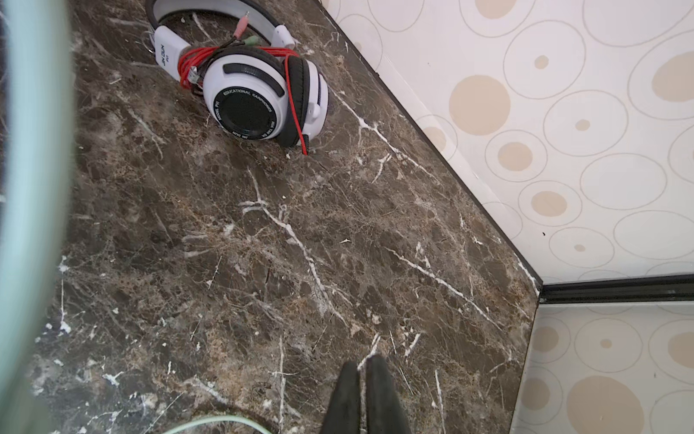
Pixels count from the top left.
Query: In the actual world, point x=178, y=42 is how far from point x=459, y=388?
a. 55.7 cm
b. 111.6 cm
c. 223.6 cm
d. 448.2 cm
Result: a
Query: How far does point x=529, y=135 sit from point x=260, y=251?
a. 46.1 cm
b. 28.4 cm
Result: a
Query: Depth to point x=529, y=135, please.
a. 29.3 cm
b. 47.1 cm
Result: b
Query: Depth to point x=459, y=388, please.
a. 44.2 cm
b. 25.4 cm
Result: a
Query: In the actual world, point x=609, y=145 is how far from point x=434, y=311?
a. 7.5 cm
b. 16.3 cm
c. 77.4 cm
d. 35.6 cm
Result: d
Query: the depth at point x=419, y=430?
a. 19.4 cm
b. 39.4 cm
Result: b
